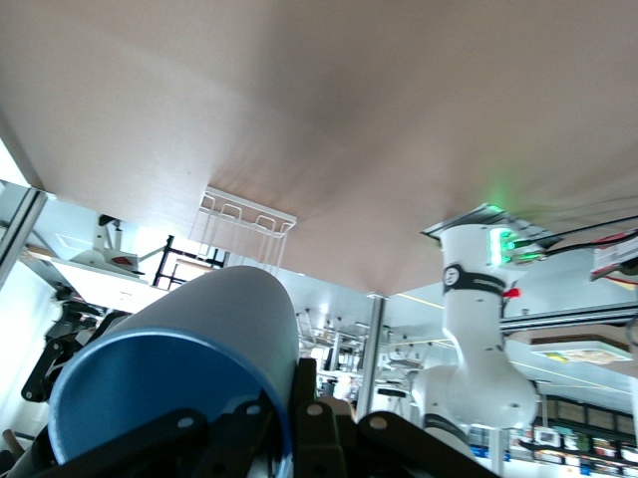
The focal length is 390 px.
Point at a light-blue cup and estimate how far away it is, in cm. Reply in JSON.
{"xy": [215, 343], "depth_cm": 11.4}
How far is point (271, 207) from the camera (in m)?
0.938
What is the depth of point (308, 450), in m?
0.093
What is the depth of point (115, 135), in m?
0.764
